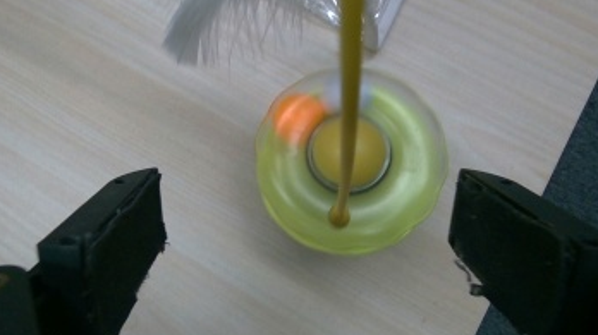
Measured across, the orange ball at column 298, row 109 comes to 2.2 cm.
